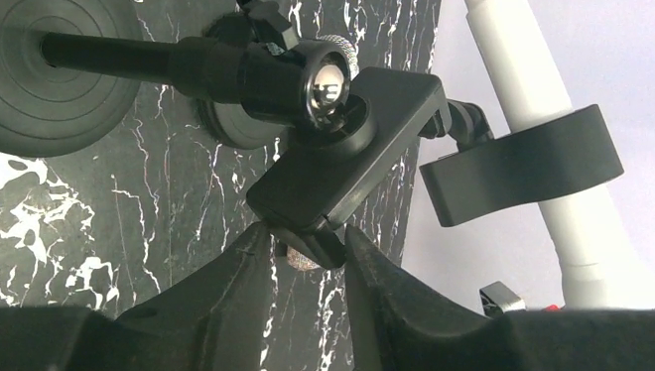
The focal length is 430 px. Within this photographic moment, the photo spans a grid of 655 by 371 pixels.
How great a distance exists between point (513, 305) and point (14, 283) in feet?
1.281

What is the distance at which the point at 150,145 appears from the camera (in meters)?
0.288

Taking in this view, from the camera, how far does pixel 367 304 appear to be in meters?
0.079

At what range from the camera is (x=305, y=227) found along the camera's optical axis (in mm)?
129

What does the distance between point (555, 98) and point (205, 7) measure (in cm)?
23.1

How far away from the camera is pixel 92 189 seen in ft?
0.856

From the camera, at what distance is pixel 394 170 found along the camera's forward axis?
2.200ft

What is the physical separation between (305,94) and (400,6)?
48.5 cm

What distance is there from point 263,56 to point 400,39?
1.596 ft

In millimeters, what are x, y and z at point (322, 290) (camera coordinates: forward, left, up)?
(560, 8, -136)

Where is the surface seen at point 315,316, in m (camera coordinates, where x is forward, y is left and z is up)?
(0.564, 0.017, -0.172)

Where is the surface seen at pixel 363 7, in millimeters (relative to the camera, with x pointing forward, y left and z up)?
(477, -40, 198)

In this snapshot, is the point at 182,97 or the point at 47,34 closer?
the point at 47,34

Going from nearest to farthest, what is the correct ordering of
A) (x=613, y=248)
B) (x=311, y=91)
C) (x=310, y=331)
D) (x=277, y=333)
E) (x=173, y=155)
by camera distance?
(x=311, y=91)
(x=613, y=248)
(x=173, y=155)
(x=277, y=333)
(x=310, y=331)

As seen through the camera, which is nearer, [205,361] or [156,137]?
[205,361]

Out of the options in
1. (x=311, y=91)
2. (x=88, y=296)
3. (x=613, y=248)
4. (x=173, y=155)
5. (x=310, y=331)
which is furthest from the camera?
(x=310, y=331)

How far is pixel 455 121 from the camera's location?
0.810 feet

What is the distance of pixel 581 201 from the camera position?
0.228 metres

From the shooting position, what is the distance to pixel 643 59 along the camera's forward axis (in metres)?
0.581

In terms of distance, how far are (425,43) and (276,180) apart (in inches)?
22.65

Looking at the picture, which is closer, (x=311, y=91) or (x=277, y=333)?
(x=311, y=91)

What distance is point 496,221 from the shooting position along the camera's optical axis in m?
0.726

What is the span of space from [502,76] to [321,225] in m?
0.160
